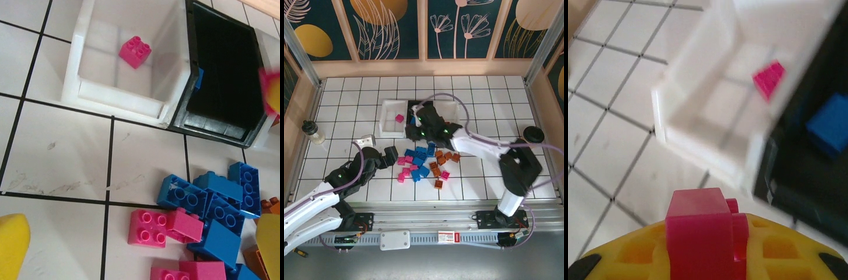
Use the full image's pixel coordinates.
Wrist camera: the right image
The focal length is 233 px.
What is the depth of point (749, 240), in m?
0.07
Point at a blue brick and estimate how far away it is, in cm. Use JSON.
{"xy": [840, 123], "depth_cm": 18.9}
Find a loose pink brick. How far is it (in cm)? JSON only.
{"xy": [769, 79], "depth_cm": 24.4}
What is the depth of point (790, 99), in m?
0.17
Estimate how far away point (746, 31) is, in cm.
27.2
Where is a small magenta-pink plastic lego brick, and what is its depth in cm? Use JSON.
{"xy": [701, 226], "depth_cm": 5.8}
